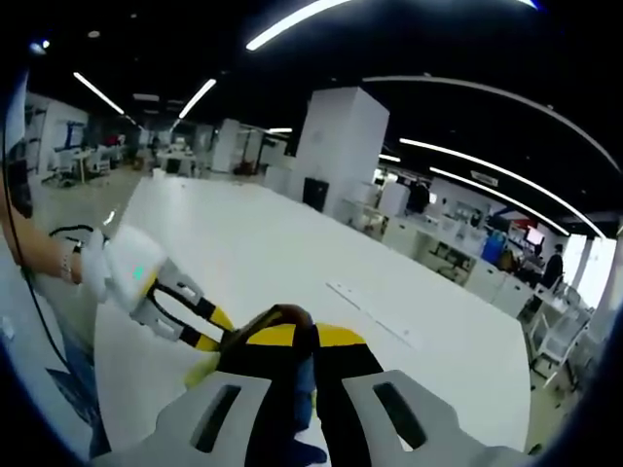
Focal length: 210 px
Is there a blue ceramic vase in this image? nope
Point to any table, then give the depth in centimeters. (254, 244), 70.1cm
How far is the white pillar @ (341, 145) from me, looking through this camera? ~282.1cm
